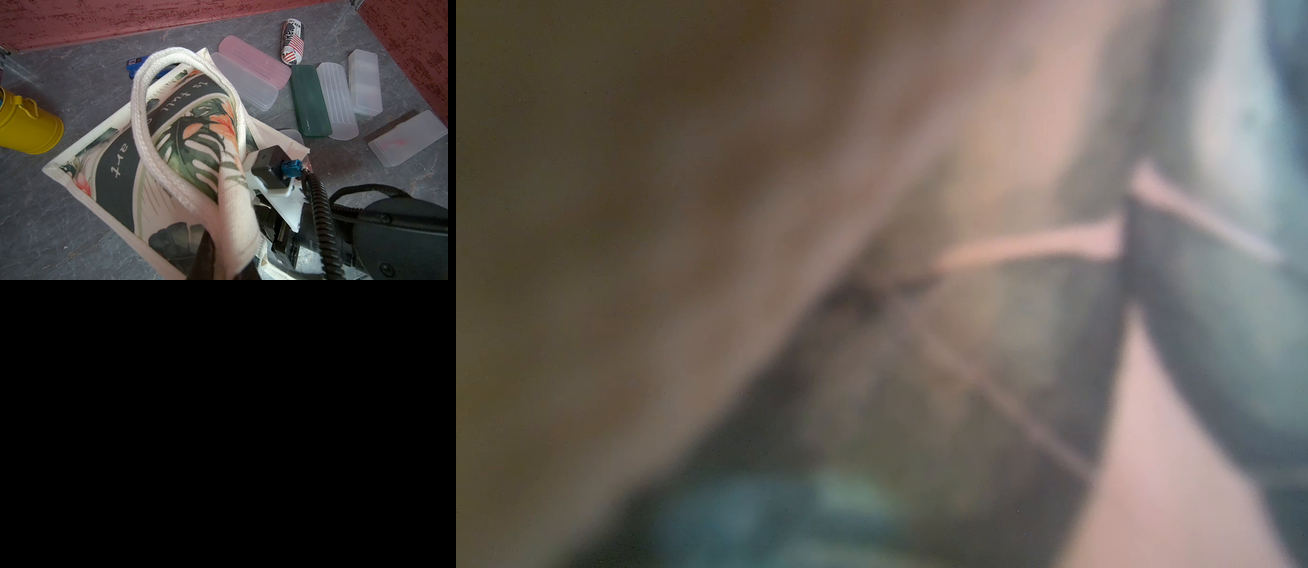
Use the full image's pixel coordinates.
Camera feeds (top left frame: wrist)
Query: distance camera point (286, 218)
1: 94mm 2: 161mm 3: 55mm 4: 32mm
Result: 2: 161mm
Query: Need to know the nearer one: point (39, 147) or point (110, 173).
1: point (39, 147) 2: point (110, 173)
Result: 2: point (110, 173)
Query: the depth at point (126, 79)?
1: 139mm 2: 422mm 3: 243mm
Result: 2: 422mm
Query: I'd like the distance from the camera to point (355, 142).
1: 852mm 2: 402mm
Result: 2: 402mm
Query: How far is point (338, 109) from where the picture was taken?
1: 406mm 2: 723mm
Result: 1: 406mm
